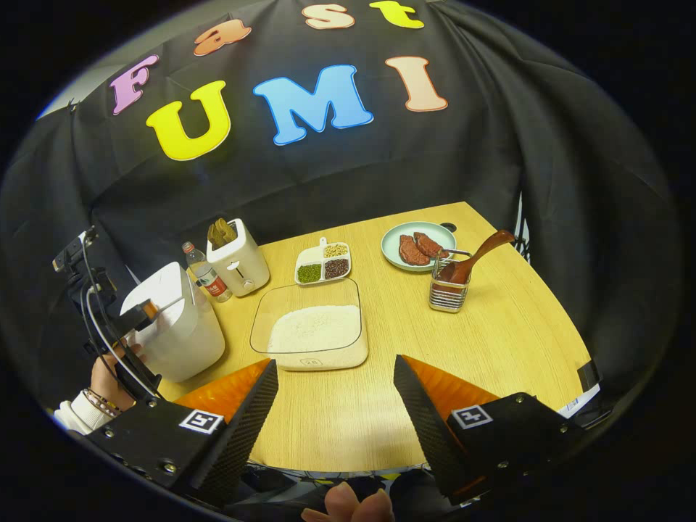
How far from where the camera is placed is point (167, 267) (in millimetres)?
511

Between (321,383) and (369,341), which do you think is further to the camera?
(369,341)

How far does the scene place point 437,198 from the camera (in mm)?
851

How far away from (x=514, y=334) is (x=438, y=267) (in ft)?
0.729

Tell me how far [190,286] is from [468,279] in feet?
1.931

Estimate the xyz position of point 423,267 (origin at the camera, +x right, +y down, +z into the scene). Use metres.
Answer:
(0.176, 0.017, 0.526)

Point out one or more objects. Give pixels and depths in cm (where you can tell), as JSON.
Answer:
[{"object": "brown wooden spoon", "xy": [475, 257], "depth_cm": 36.3}, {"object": "clear plastic bottle", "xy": [203, 272]}, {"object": "wire chopstick holder", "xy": [448, 290]}, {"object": "light wooden table", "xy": [505, 341], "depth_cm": 34.6}, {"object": "white toaster", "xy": [238, 257], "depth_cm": 53.6}]

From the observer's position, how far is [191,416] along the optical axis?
0.057m

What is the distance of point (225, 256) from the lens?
518 millimetres

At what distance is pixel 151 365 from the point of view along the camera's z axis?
12.42 inches

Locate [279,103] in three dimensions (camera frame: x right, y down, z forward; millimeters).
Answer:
(-208, -578, 569)

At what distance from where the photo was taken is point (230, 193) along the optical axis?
715 mm

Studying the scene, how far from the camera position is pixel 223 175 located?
670mm

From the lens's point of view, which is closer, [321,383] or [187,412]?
[187,412]

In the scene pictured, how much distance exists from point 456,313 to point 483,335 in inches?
3.10

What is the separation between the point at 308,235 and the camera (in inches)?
30.50

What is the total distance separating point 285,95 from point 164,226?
0.706m

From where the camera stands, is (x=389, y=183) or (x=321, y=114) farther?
(x=389, y=183)
